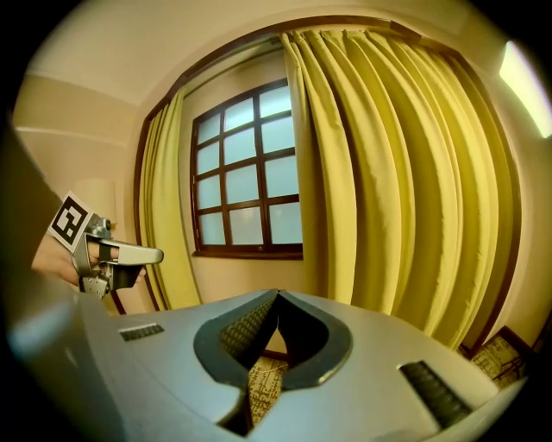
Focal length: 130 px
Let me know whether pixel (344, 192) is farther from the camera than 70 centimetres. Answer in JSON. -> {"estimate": false}
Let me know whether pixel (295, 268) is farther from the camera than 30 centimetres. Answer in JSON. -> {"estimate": true}
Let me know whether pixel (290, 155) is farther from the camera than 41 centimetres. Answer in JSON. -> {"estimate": true}
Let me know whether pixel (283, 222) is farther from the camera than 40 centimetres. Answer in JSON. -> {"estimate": true}
